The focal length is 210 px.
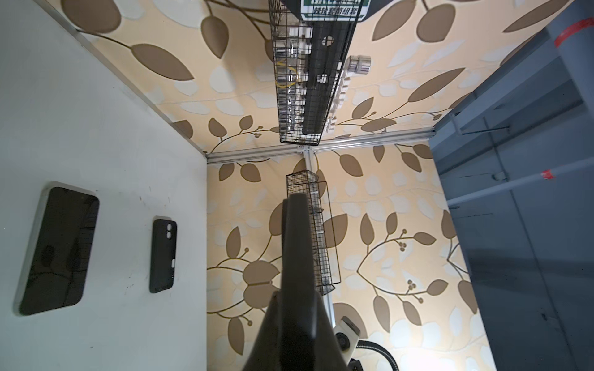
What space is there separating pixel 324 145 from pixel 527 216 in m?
2.909

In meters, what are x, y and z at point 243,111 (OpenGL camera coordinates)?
(-0.162, 0.210, -0.627)

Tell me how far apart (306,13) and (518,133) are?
10.872 feet

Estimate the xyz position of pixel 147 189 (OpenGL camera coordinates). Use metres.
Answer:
(-0.334, -0.008, -0.464)

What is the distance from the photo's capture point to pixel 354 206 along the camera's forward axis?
2.687 feet

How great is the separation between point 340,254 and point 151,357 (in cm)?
58.5

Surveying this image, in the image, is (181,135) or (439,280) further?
(439,280)

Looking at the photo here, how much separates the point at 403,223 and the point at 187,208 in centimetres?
76.7

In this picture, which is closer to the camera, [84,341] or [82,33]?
[84,341]

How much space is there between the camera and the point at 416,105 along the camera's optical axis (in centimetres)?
70.5

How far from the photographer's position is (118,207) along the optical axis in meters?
0.383

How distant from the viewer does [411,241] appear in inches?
30.79

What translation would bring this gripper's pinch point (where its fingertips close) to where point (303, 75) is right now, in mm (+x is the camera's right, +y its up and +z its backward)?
(11, 200, -204)

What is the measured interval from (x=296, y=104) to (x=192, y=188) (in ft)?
1.571

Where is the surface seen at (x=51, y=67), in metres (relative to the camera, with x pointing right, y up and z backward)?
(-0.353, 0.159, -0.298)

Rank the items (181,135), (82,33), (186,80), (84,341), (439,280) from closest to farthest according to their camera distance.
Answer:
(84,341) → (82,33) → (186,80) → (181,135) → (439,280)

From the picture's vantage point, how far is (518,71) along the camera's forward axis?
1841 millimetres

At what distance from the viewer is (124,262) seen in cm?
38.2

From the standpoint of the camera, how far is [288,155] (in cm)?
88.6

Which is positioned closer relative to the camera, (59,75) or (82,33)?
(59,75)

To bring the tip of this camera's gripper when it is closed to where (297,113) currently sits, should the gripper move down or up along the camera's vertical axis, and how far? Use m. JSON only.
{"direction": "up", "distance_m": 0.175}

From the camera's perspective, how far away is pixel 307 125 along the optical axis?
41.5 centimetres

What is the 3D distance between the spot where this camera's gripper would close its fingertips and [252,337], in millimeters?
778

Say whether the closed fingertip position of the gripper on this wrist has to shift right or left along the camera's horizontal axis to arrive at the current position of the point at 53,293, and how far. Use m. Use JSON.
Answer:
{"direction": "left", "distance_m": 0.311}

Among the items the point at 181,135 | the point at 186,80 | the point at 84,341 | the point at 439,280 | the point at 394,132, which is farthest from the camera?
the point at 394,132

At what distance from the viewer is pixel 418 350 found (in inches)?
27.25

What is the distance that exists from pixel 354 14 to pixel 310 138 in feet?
0.795
